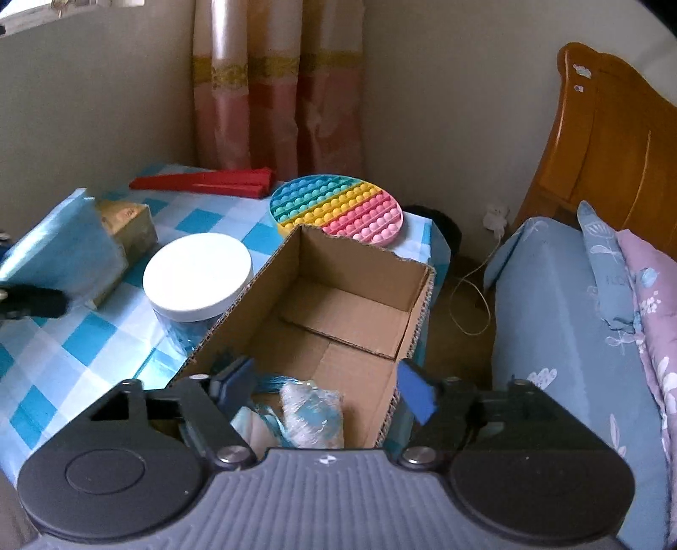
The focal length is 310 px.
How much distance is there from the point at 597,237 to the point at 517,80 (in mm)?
555

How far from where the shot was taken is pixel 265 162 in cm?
66.2

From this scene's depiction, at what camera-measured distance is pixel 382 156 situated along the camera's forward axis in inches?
42.10

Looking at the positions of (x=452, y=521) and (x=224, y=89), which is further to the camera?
(x=224, y=89)

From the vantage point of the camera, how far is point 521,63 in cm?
66.3

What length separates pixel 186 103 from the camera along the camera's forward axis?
0.58 metres

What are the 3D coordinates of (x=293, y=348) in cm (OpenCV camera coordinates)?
(-3.1, 5.2, 28.2)

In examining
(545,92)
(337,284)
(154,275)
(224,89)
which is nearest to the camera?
(154,275)

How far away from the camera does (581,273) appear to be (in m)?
0.61

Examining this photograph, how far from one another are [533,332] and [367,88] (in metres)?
0.91

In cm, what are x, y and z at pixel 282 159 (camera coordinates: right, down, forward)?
(-10.4, -29.9, 67.3)

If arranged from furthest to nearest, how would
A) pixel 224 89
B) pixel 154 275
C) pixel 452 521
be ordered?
pixel 224 89 > pixel 154 275 > pixel 452 521

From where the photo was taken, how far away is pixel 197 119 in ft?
2.01

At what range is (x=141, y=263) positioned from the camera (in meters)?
0.35

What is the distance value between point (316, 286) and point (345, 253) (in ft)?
0.18

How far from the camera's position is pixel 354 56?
0.76 m

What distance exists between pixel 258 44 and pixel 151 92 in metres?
0.23

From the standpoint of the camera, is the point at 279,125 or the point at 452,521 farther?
the point at 279,125

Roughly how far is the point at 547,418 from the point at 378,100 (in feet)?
3.66

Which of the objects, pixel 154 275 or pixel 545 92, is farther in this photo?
pixel 545 92

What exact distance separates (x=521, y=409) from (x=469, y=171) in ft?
3.68

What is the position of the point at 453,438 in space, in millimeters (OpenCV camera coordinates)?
(28, 33, 62)

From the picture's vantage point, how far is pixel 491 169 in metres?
0.95
